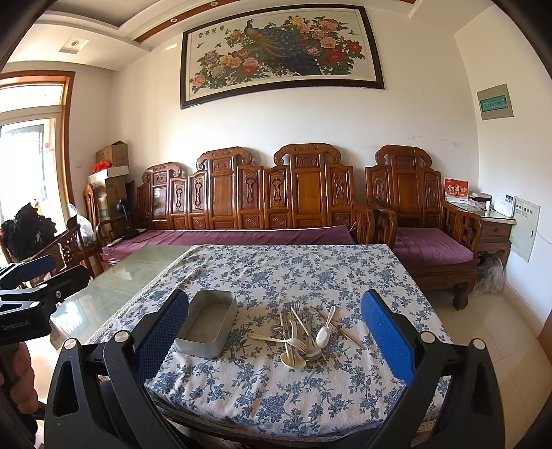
1. Which is further off, point (194, 315) or the armchair at (420, 221)? Return JSON.
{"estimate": "armchair at (420, 221)"}
2. Which is further off, point (131, 203) or point (274, 344)? Return JSON.
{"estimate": "point (131, 203)"}
3. Which is further off, point (279, 395) or point (145, 219)? Return JSON.
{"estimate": "point (145, 219)"}
